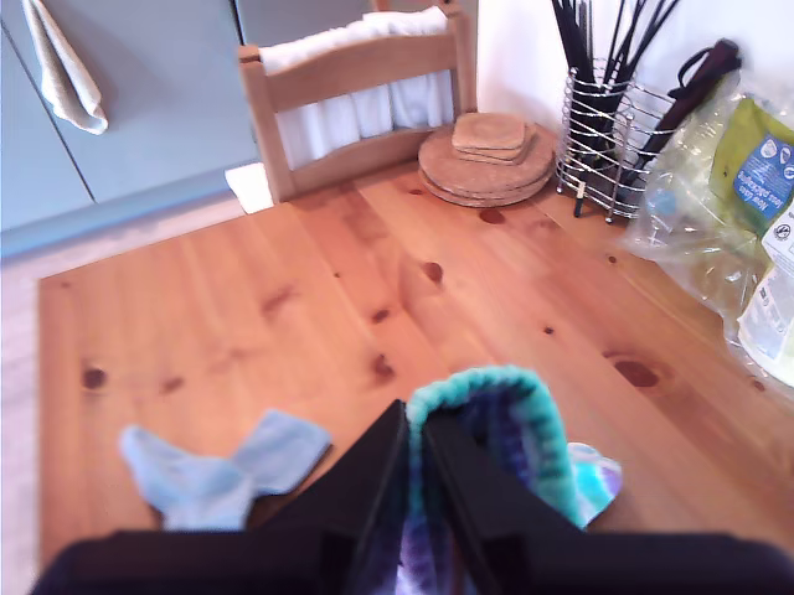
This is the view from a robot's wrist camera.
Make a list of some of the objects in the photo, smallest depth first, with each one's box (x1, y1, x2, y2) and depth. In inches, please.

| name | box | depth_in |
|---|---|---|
| light blue cloth | [120, 410, 330, 531] | 16.5 |
| green plastic package | [708, 98, 794, 237] | 19.1 |
| clear plastic bag | [623, 73, 794, 397] | 23.3 |
| wire mesh basket | [556, 68, 672, 223] | 27.1 |
| round cork placemat | [419, 167, 553, 208] | 28.9 |
| wooden chair | [239, 5, 476, 202] | 29.6 |
| square cork coaster | [453, 133, 535, 166] | 29.7 |
| round cork placemat | [418, 126, 553, 195] | 30.5 |
| white cloth | [259, 6, 454, 170] | 30.7 |
| round cork placemat | [452, 113, 525, 150] | 30.9 |
| white cloth | [22, 0, 108, 135] | 65.3 |

